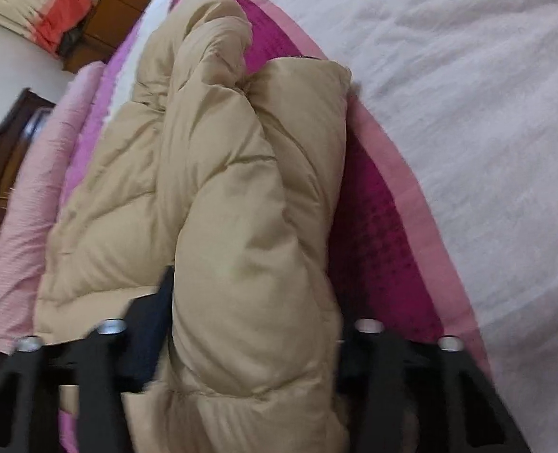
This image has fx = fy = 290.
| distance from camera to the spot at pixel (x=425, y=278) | 0.10 m |
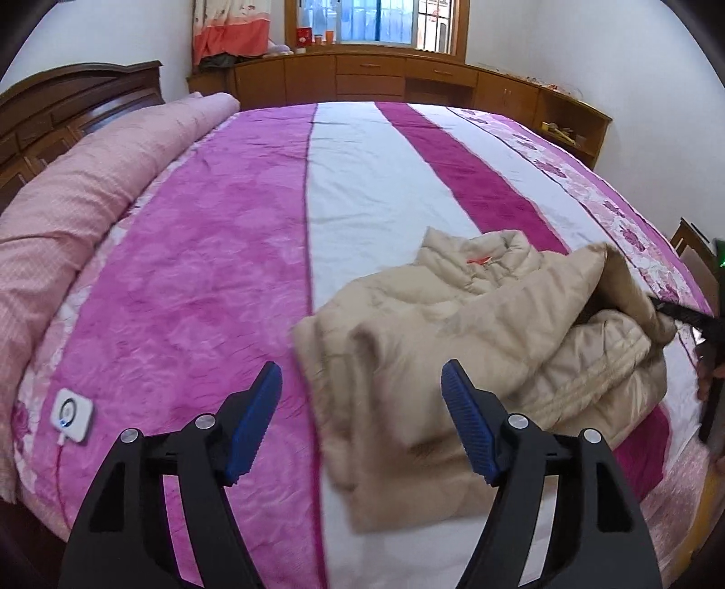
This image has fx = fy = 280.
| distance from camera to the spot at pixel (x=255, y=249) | 0.39 m |
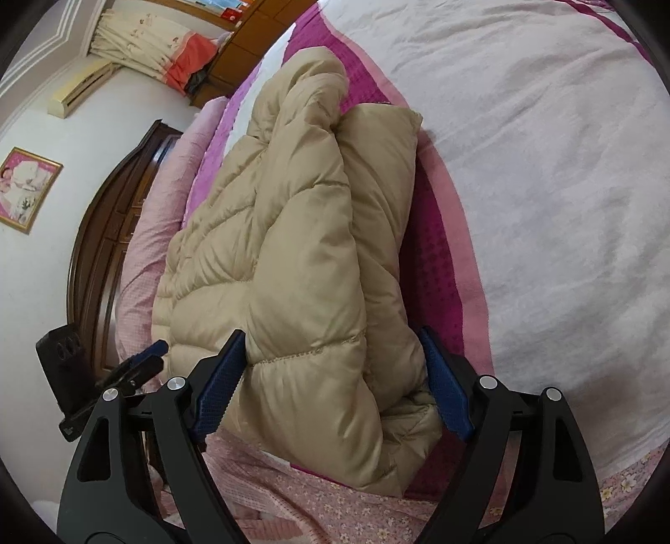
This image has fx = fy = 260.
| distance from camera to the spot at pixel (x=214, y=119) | 1.26 m |
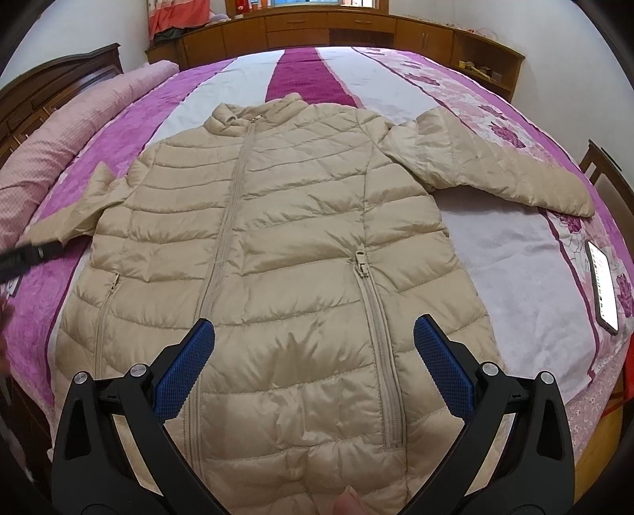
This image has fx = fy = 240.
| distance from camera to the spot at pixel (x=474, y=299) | 0.15 m |
